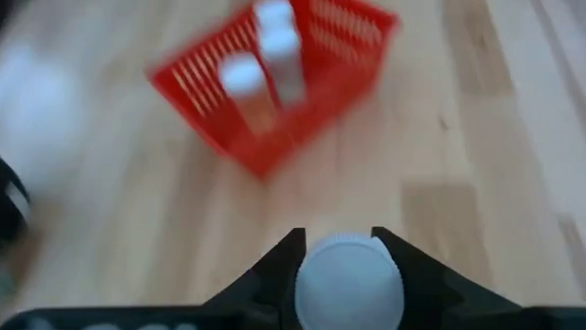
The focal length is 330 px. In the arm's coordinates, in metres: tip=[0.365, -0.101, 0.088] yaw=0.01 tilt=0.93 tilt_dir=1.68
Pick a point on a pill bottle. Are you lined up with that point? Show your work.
Pill bottle: at (348, 293)
Spot straight below the gripper: (352, 311)
Error right in the image ≈ 0.001 m
Error up in the image ≈ -0.021 m (measured in the arm's xy plane; from this camera angle, the point appears above the landing spot)
Image right, in the arm's axes = (cos(yaw), sin(yaw)) = (cos(0.01), sin(0.01)) = (1.000, 0.010)
Image up, in the arm's axes = (-sin(yaw), cos(yaw)) = (-0.010, 1.000)
Move = error right · image right + error up · image up = 0.001 · (1.000, 0.010) + (-0.021) · (-0.010, 1.000) = (0.001, -0.021) m
Target = tip + move = (0.365, -0.101) + (0.001, -0.021) = (0.366, -0.122) m
Length of the move = √(0.001² + (-0.021)²) = 0.021 m
Lined up (within 0.02 m)? 0.021 ≥ 0.02, so no
